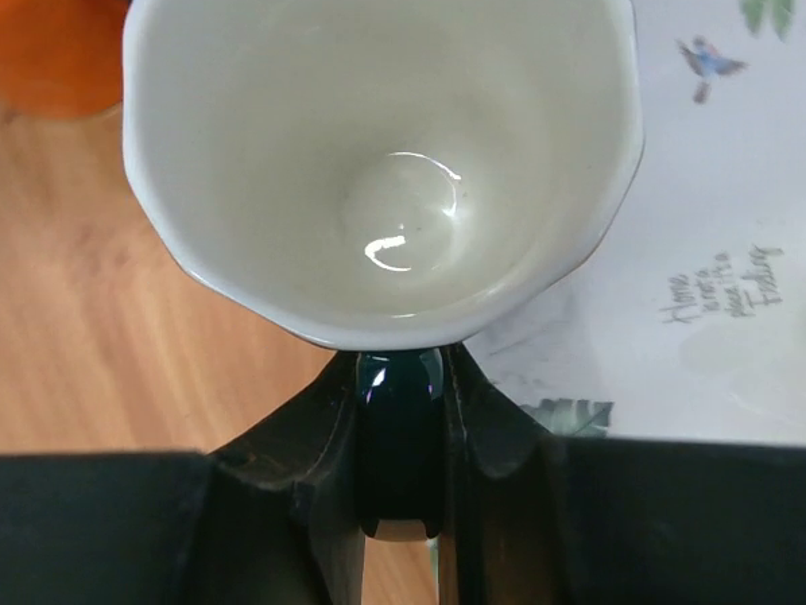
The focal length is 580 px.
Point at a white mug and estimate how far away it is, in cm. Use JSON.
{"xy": [382, 112], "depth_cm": 13.9}
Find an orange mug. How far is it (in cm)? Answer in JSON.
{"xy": [14, 19], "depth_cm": 18.0}
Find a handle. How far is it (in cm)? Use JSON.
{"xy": [398, 497], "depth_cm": 10.4}
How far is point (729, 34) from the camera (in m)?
0.270
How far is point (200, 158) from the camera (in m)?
0.102
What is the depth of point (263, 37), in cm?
10.9
